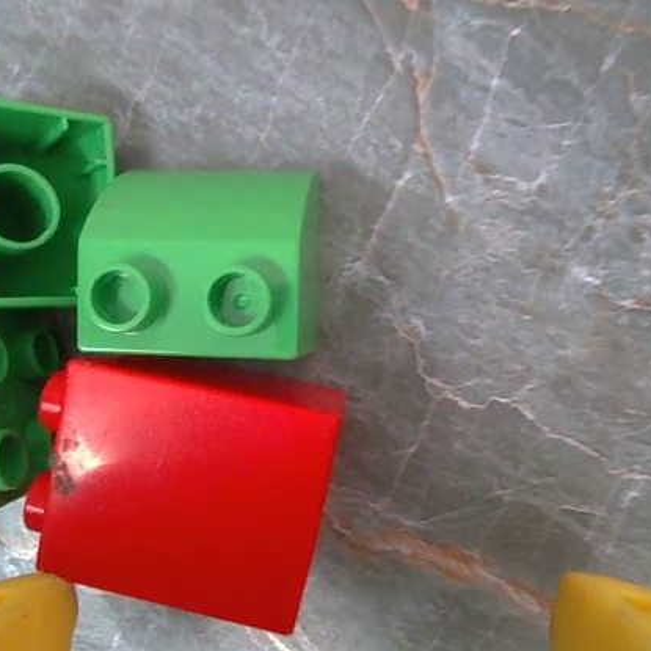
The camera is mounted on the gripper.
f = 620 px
closer_to_gripper the red brick at <190, 494> vs the green brick at <200, 264>: red brick
